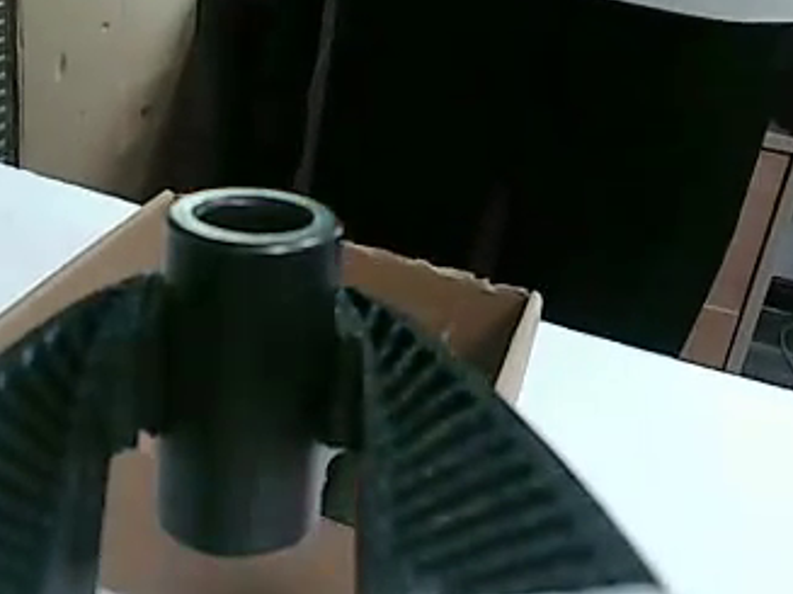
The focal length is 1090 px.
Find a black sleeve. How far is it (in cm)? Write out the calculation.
Position in the image: (250, 415)
Endpoints: (252, 190), (252, 556)
Size in the image = 556 − 190 = 366 px
Actual size ≈ 4.5 cm
Distance = focal length × actual size / size in the image = 1090 × 4.5 / 366 = 13.4 cm
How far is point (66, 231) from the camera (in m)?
0.525
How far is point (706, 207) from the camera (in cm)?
86.2
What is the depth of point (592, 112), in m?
0.828
